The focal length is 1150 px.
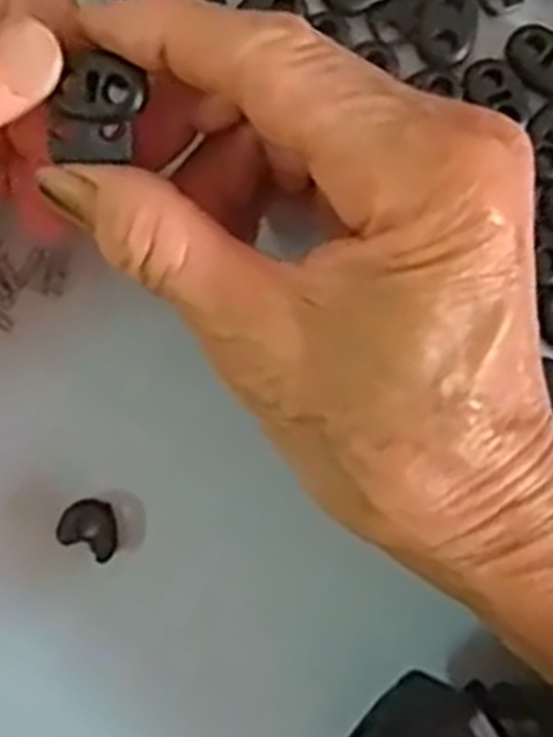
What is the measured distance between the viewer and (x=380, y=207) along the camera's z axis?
20.9cm

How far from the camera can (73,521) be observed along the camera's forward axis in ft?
0.914

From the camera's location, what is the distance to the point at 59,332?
0.944ft

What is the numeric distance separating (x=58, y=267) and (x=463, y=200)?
120 mm

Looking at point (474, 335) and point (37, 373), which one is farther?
point (37, 373)

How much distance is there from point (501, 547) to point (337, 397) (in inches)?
1.74

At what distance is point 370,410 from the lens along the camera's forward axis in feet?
0.715

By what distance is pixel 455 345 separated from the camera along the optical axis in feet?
0.703

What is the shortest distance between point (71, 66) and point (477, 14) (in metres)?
0.117

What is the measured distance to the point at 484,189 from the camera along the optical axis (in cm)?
20.7

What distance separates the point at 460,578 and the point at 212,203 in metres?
0.093

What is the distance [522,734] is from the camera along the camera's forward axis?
0.821 ft

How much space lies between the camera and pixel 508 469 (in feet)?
0.744

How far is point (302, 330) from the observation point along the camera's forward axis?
8.60 inches

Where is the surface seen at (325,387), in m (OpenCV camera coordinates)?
(0.009, 0.003, 0.219)

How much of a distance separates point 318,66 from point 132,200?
45 mm

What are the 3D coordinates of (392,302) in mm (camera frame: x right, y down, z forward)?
(21, -12, 213)

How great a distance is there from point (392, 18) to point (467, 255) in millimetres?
107

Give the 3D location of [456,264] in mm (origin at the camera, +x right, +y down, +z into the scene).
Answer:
(33, -19, 211)
